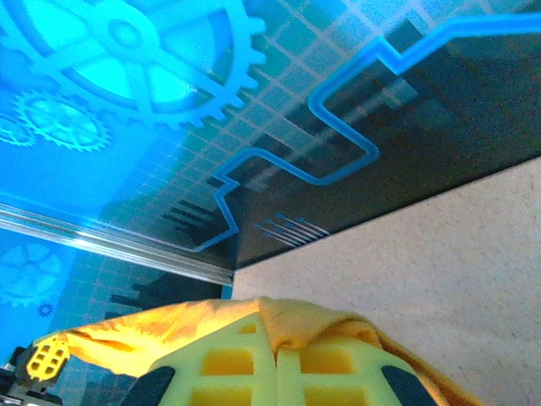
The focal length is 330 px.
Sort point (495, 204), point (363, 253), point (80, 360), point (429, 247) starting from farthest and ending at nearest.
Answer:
point (80, 360) > point (363, 253) > point (429, 247) > point (495, 204)

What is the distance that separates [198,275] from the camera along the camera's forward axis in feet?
3.179

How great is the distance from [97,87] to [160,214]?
0.349 meters

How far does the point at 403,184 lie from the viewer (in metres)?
0.525

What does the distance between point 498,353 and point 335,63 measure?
1.290ft

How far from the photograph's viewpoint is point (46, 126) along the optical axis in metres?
0.481

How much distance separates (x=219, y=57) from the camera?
0.355 metres

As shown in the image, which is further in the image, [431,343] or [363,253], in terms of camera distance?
[363,253]

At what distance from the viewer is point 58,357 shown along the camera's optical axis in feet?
1.515

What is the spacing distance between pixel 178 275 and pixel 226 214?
0.364 meters

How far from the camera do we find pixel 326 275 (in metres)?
0.674

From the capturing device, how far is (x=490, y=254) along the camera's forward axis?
442 millimetres

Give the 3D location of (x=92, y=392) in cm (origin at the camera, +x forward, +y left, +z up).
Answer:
(73.4, 39.9, -42.4)

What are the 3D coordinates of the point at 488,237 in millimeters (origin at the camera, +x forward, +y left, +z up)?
(452, -301, -48)

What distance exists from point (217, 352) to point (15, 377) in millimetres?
532

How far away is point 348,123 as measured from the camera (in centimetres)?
42.2

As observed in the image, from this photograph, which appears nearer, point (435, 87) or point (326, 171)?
point (435, 87)

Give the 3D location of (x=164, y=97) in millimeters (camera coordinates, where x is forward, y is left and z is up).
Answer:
(414, 133, 131)

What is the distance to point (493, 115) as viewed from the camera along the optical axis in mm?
387

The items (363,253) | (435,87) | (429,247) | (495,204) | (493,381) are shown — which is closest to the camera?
(435,87)

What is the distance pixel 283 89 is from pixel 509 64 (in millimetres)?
230

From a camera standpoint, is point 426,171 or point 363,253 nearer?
point 426,171

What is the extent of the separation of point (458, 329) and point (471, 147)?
0.245 m
